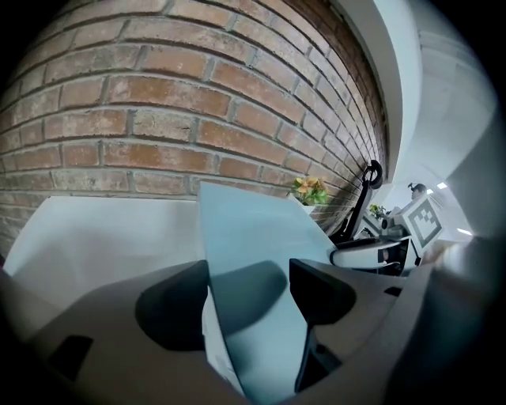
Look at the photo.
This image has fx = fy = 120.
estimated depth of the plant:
12.1 in
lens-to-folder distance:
4.2 in
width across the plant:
4.0 in
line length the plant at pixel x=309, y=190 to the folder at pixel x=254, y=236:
10.4 in
